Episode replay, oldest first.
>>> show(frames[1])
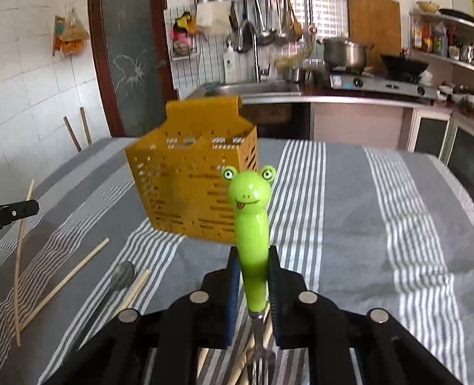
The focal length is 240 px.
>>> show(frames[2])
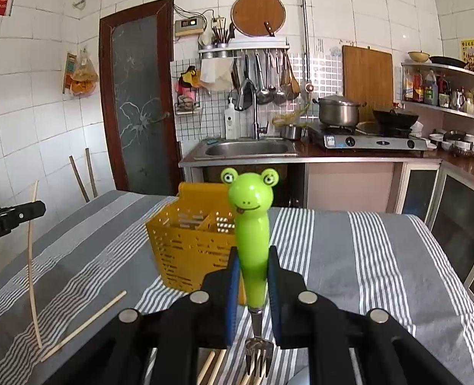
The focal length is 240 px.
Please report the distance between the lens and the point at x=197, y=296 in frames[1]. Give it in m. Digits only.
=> 0.076
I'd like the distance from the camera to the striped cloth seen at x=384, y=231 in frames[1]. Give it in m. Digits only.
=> 0.268
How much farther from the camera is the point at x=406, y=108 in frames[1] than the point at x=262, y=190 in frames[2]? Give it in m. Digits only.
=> 0.854
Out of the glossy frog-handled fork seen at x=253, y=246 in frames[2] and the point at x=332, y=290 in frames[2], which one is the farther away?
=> point at x=332, y=290 in frames[2]
